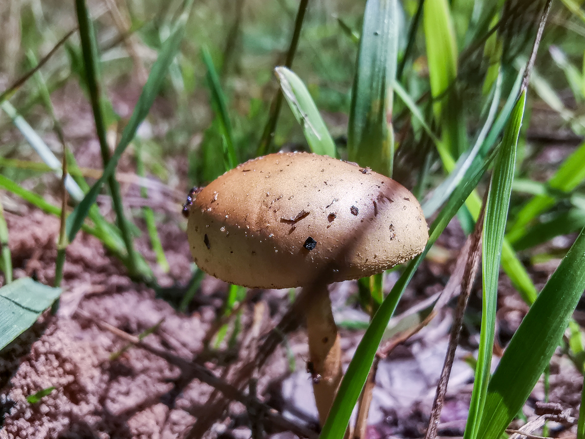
The physical width of the mushroom comes out to 41 mm.
